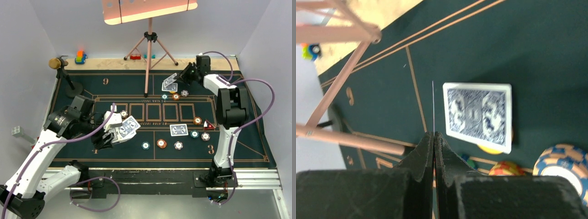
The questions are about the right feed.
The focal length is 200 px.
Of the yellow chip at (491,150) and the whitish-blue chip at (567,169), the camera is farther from the yellow chip.
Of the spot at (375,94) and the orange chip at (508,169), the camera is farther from the spot at (375,94).
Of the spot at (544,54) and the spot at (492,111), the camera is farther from the spot at (492,111).
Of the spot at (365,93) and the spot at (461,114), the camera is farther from the spot at (365,93).
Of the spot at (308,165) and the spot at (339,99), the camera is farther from the spot at (308,165).
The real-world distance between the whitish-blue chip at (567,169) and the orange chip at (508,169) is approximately 2 inches.
